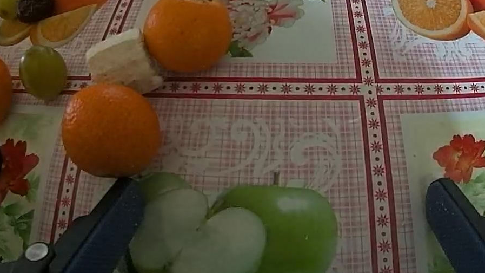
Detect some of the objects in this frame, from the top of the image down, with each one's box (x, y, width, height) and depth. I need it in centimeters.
- orange fruit: [30, 5, 68, 43], 15.1 cm
- green grape: [19, 46, 48, 55], 11.6 cm
- orange fruit: [61, 83, 100, 95], 9.2 cm

